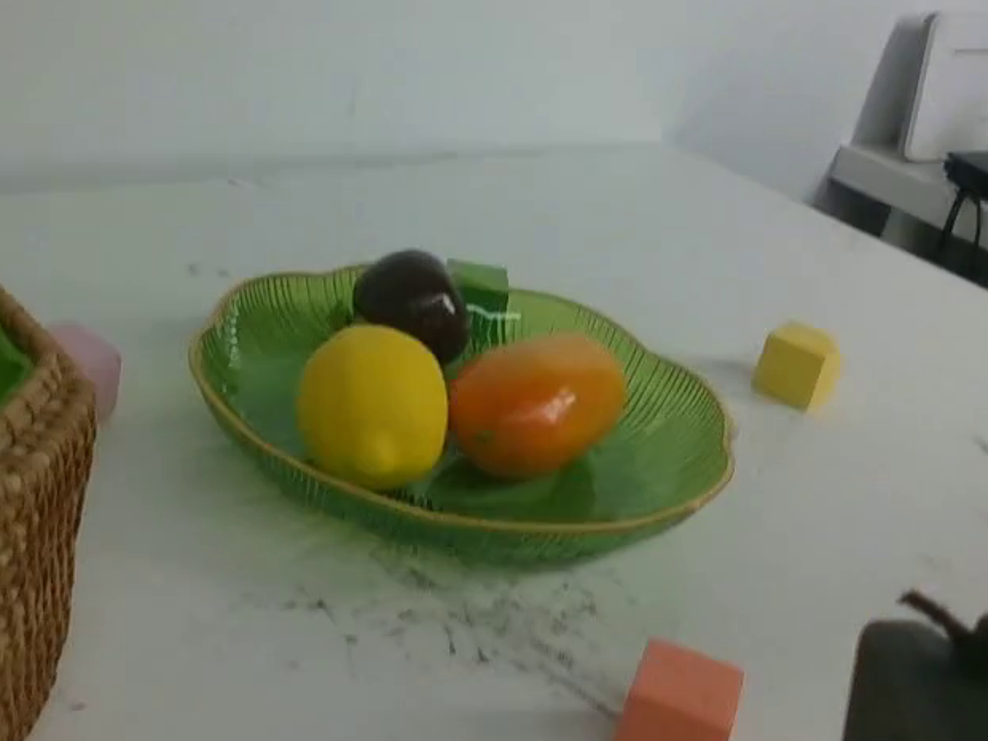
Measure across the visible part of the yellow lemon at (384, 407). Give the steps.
Real span ~ 6.2 cm
Opposite edges: (297, 407), (446, 407)
Apparent span = 446 - 297 = 149 px
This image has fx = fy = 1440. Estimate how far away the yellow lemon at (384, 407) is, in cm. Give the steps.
Distance = focal length * real span / apparent span = 1440 * 6.2 / 149 = 59.9 cm
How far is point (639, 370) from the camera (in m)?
0.704
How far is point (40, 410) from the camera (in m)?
0.404
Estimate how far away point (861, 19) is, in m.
1.243
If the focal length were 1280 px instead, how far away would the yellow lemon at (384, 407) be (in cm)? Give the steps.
Distance = focal length * real span / apparent span = 1280 * 6.2 / 149 = 53.3 cm
